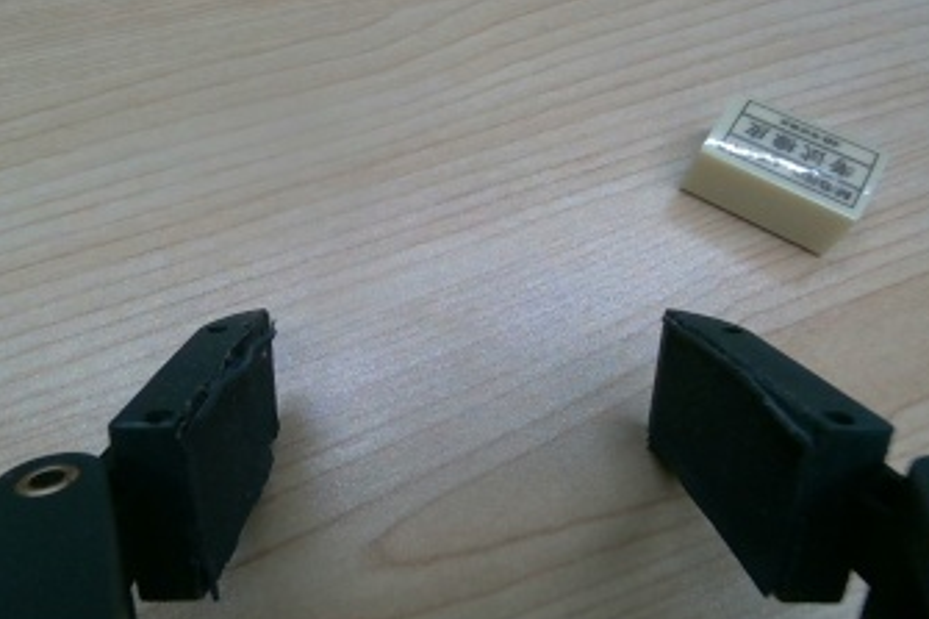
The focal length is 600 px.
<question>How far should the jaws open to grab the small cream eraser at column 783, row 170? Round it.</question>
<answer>About 3 cm, judging by the image.</answer>
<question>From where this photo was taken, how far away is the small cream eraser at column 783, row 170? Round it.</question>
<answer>About 12 cm from the camera.</answer>
